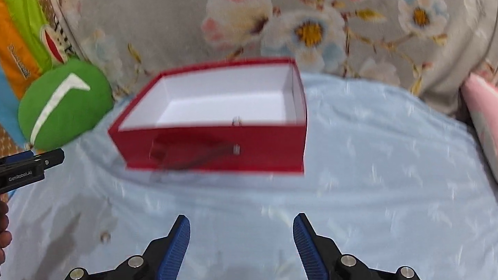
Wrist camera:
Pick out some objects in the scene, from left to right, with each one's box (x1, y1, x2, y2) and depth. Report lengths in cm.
- small metal ring: [100, 231, 111, 244], 25.8 cm
- red box: [108, 58, 307, 173], 43.9 cm

